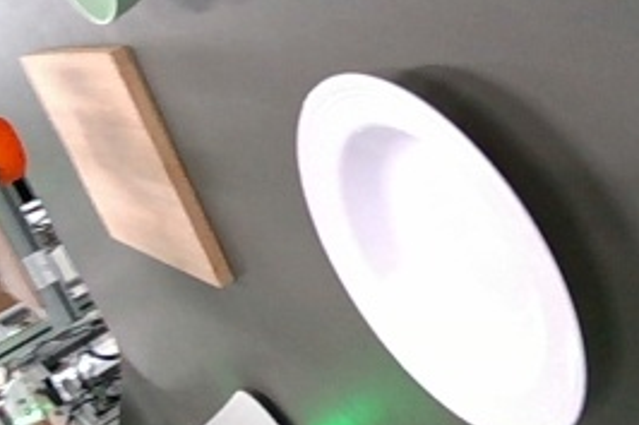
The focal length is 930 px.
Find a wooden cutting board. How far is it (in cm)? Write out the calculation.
Location: (94, 94)
Edges: (72, 48), (170, 264)
Size in pixels = √((170 - 72)² + (264 - 48)²) = 237 px
Real size ≈ 24.2 cm
Depth = focal length × real size / size in pixels = 930 × 24.2 / 237 = 95.0 cm
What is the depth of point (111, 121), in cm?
88.6
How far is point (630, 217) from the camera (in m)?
0.40
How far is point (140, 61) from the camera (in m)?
0.79
